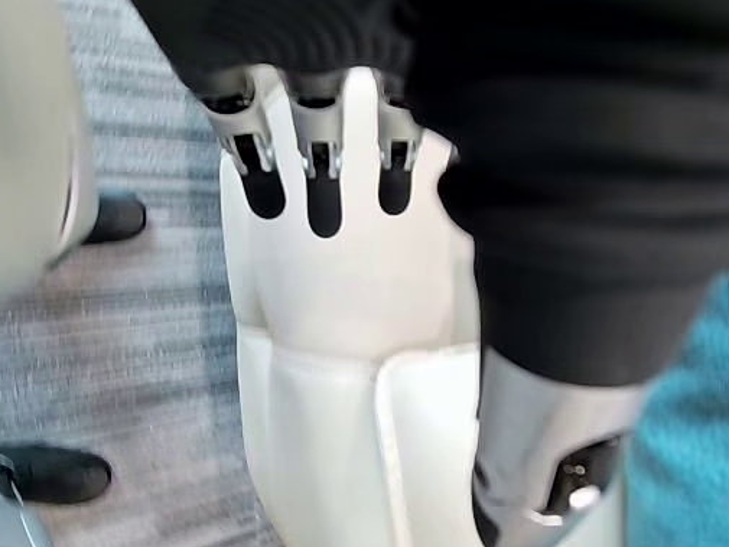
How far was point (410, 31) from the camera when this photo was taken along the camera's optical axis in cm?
6.0

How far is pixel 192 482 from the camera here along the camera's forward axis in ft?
1.913

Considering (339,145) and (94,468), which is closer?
(339,145)

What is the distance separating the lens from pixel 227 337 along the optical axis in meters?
0.606

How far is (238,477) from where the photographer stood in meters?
0.610

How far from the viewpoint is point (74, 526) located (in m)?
0.521

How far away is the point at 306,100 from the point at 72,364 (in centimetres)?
53.4

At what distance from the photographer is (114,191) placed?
0.542 meters

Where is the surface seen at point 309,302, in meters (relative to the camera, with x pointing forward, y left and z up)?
(0.309, 0.039, -0.020)

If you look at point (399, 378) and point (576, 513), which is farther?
point (399, 378)

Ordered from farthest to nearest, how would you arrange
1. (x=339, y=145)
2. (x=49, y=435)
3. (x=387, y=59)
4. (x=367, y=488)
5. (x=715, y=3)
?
(x=49, y=435) → (x=367, y=488) → (x=339, y=145) → (x=387, y=59) → (x=715, y=3)

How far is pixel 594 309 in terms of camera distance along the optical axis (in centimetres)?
5.6

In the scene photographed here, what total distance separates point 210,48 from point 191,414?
0.597m

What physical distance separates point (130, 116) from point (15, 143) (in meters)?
0.409

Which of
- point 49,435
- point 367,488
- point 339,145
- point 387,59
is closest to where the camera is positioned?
point 387,59

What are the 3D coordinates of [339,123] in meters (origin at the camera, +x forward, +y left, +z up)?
(0.158, 0.008, 0.053)

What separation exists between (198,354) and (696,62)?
0.617 m

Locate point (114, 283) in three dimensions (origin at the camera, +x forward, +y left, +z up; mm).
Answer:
(545, 308, -13)

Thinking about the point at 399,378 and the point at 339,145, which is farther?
the point at 399,378

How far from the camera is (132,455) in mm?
551

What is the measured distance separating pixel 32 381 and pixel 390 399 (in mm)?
467

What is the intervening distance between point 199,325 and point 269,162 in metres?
0.484

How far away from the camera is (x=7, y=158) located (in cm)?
19.0
